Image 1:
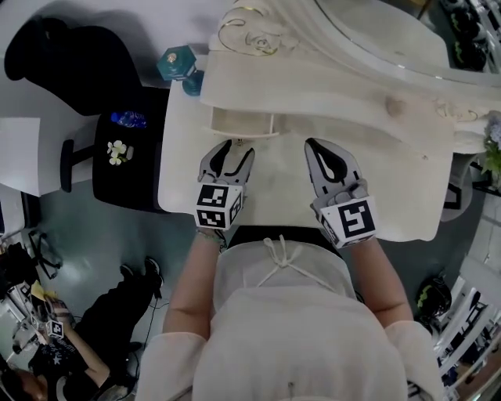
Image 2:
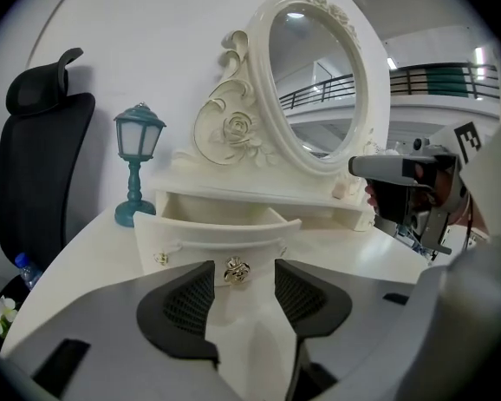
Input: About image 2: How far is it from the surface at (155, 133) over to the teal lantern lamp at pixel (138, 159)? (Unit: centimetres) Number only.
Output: 4.6
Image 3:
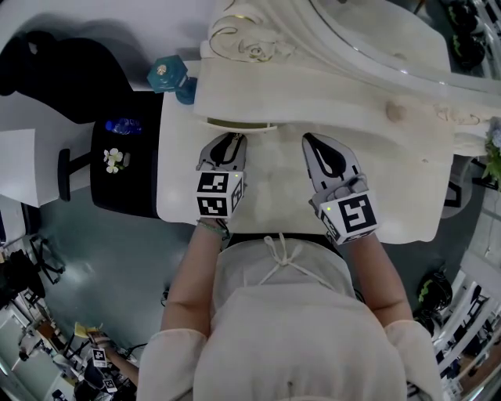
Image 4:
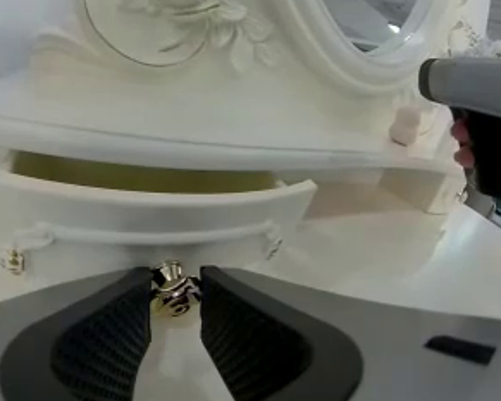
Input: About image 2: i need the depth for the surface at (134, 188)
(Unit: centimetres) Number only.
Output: 16.9
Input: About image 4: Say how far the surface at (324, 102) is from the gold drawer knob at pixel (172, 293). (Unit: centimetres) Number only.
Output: 29.6
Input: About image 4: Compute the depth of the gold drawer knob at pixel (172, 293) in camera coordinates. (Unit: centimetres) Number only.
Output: 11.0
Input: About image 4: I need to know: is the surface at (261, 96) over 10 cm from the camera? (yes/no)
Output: Yes.
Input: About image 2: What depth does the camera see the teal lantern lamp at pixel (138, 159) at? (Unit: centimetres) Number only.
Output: 15.0
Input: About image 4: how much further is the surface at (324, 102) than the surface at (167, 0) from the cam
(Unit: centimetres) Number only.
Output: 16.9
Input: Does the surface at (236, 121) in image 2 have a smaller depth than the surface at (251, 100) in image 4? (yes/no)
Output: Yes.
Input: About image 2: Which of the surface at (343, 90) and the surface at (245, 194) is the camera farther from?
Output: surface at (343, 90)
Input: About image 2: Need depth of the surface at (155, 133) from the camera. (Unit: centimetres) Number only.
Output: 15.4
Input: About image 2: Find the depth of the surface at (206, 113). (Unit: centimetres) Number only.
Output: 21.3
